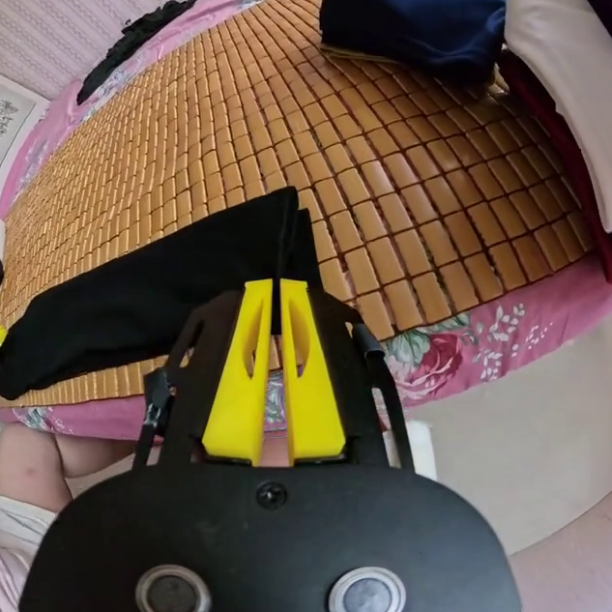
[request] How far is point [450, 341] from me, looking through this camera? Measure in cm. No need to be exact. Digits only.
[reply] 23
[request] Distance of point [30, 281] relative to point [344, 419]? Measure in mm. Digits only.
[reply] 849
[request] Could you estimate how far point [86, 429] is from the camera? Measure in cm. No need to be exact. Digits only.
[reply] 36
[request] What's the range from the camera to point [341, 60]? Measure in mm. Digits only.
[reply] 319
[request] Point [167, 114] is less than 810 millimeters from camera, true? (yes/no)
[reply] yes
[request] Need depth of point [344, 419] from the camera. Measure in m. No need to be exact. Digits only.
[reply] 0.07
